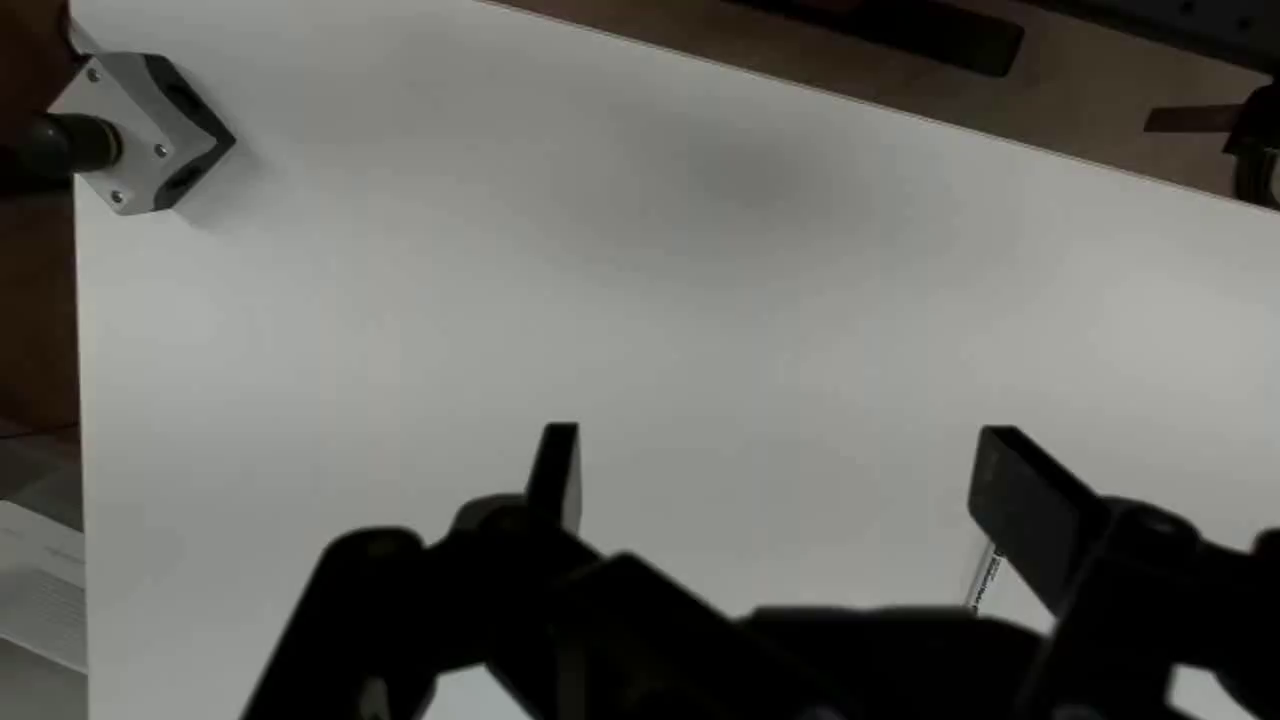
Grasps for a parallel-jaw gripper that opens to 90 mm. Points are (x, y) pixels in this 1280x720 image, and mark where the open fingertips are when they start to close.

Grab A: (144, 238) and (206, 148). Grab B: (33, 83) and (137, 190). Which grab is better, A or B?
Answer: B

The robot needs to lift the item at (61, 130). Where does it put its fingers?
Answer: [[47, 86], [87, 202]]

